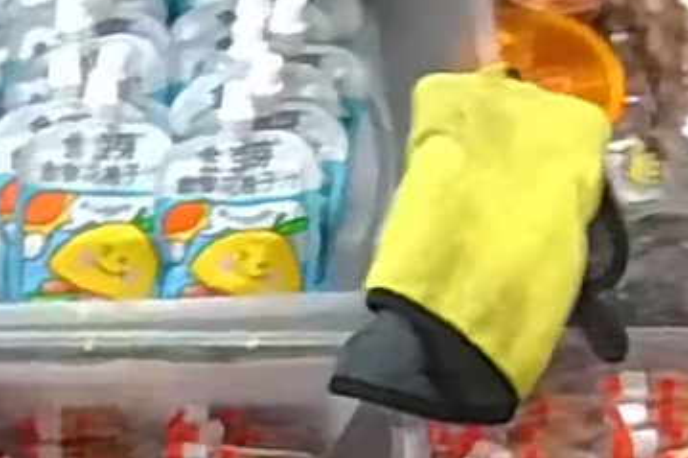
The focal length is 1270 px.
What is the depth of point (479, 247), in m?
0.593
